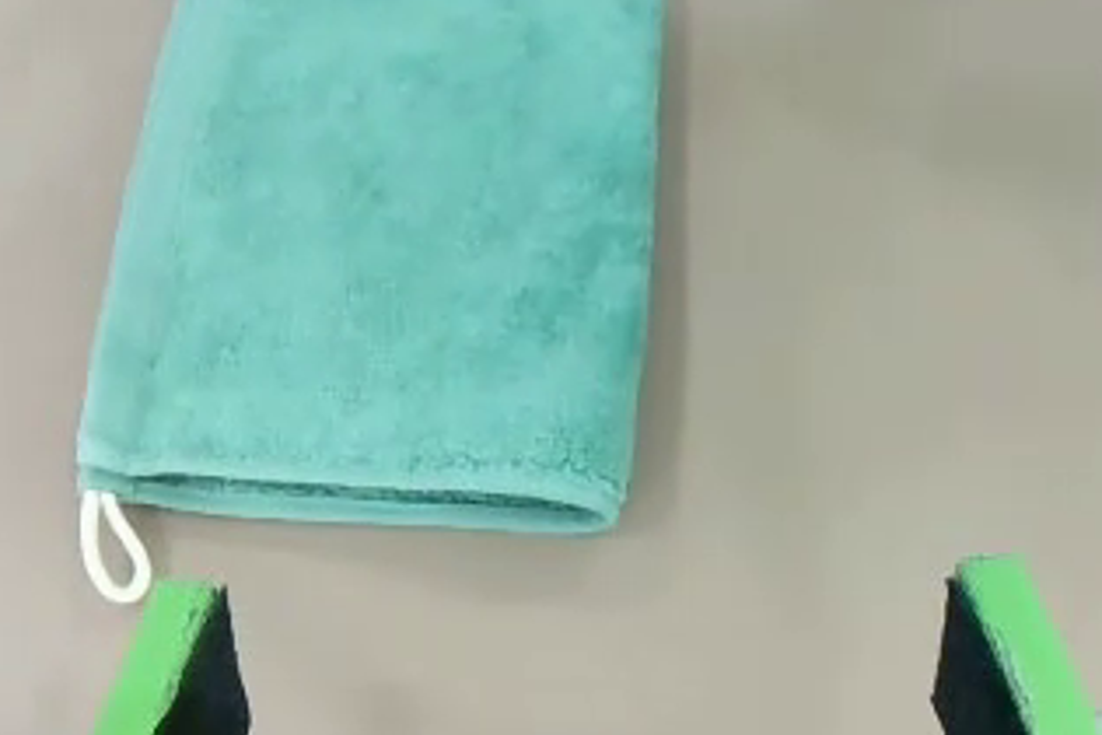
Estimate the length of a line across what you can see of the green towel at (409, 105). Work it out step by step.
Real size ≈ 17.6 cm
Endpoints: (155, 86), (654, 125)
Apparent size = √((654 - 155)² + (125 - 86)²) = 501 px
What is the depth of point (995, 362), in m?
0.387
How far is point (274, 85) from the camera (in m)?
0.431
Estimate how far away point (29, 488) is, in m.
0.366
